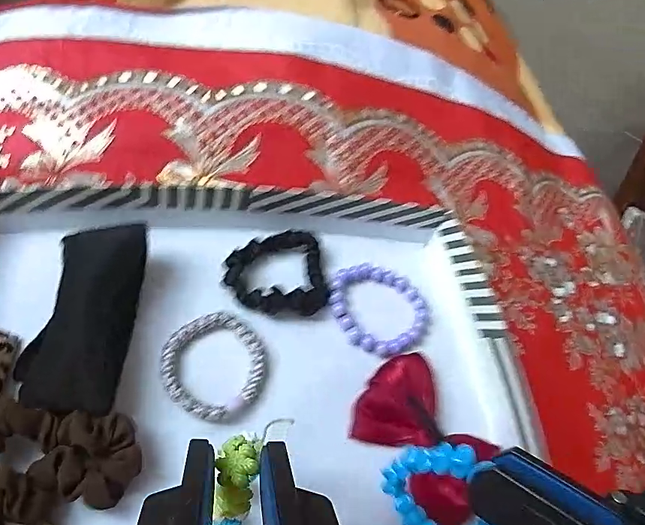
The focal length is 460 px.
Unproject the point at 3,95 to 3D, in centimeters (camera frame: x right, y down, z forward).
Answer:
(-23.9, -14.6, 28.7)

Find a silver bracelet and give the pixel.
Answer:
(168, 367)

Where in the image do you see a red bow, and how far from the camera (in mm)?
(398, 399), 234 mm

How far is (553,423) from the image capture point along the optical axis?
0.291 meters

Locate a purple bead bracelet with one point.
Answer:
(379, 348)

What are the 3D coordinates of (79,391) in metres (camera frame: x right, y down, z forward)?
(-0.105, 0.054, 0.175)

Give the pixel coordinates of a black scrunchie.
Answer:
(278, 301)

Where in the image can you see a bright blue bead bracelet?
(412, 517)

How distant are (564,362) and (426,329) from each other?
139 millimetres

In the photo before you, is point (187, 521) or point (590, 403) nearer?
point (187, 521)

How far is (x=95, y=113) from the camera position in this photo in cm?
30.5

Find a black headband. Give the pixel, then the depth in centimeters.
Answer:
(88, 314), 19.1 centimeters

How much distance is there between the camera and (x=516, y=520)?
11.5 cm

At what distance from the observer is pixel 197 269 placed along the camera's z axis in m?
0.265

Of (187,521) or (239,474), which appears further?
(239,474)

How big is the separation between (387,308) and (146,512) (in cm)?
23.1

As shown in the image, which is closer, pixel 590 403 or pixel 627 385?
pixel 590 403

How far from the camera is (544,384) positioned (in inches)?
12.18

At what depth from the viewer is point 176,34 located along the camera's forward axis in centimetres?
35.4

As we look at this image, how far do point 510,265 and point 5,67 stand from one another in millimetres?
452

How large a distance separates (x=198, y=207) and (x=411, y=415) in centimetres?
17.0

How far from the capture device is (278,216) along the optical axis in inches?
11.55

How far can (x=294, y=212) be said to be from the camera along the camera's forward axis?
29.5 cm
